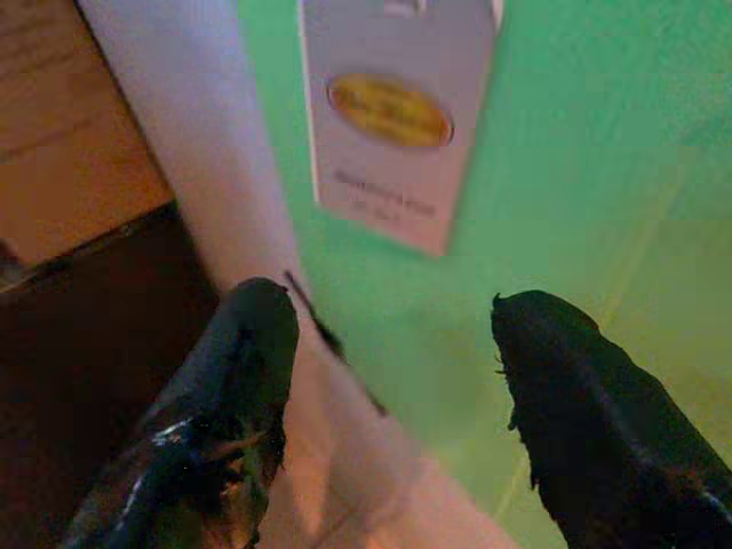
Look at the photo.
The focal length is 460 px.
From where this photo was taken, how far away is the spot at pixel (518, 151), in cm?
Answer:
~11.1 centimeters
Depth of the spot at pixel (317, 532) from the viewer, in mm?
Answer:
~813 millimeters
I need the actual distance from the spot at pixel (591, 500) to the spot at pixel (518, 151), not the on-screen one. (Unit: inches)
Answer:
~3.0 inches
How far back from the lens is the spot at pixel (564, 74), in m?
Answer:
~0.093 meters
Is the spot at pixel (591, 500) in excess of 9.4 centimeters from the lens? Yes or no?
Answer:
No
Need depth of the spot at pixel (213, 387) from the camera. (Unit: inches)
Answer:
~2.5 inches
